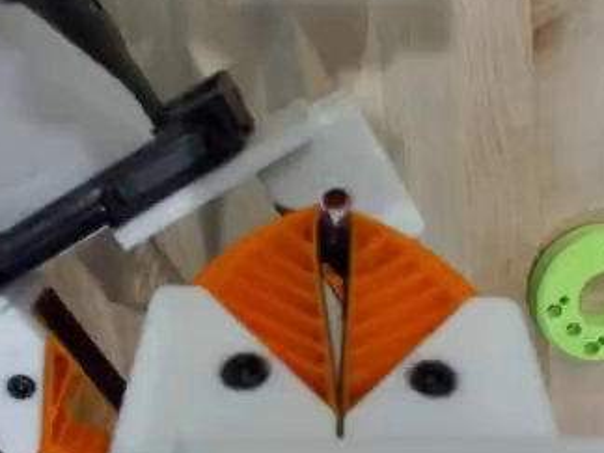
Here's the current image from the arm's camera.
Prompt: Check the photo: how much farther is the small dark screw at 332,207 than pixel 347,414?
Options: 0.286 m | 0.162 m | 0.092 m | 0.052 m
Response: 0.052 m

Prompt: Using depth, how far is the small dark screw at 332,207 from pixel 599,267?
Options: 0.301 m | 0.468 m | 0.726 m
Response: 0.301 m

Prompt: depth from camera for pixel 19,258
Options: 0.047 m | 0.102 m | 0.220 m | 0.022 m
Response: 0.220 m

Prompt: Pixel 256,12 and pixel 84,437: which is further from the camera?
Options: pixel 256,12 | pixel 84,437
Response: pixel 256,12

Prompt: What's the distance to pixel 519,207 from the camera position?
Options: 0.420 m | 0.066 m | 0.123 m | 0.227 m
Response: 0.420 m

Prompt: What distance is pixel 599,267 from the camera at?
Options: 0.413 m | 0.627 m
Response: 0.413 m

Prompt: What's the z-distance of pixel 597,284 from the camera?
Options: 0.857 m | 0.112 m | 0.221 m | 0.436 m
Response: 0.436 m

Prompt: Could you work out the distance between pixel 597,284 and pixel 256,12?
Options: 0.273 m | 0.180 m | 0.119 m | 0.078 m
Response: 0.273 m

